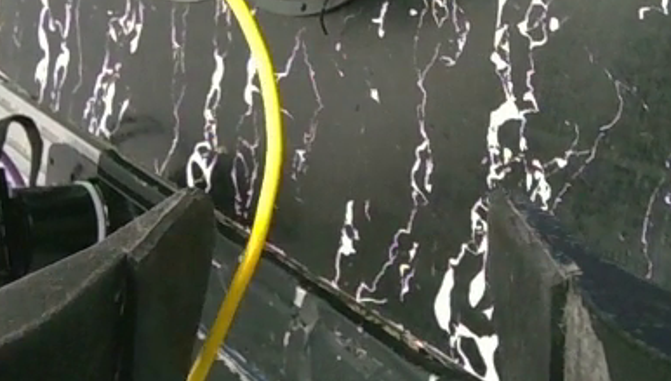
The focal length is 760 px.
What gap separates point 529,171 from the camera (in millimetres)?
287

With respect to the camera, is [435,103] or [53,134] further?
[53,134]

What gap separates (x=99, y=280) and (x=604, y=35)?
0.214 metres

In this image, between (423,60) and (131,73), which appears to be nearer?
(423,60)

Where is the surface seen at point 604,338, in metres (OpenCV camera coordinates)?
(0.026, 0.014, 0.073)

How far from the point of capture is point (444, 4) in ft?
1.025

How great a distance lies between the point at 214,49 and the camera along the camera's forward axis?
444 mm

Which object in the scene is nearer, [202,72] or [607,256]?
[607,256]

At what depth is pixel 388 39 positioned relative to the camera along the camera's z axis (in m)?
0.337

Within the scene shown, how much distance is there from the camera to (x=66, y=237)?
513 millimetres

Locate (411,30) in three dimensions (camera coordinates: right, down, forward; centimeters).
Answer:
(3.4, -7.1, 32.7)

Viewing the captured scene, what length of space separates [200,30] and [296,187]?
127 millimetres

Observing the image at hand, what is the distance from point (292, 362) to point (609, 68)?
0.759 feet

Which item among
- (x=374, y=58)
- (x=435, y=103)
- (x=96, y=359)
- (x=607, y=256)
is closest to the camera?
(x=96, y=359)

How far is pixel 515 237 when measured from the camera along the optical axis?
11.4cm

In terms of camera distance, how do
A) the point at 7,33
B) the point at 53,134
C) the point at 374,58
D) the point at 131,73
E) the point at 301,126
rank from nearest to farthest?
the point at 374,58, the point at 301,126, the point at 131,73, the point at 53,134, the point at 7,33

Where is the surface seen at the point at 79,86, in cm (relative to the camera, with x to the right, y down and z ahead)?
(-19.6, -8.1, 58.5)

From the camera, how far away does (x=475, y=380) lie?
1.038ft

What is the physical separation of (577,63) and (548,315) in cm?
19.6

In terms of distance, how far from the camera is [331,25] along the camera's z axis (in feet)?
1.201

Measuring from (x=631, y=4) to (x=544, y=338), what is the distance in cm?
19.1

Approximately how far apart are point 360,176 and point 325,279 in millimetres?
58

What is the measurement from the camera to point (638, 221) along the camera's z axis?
254 mm
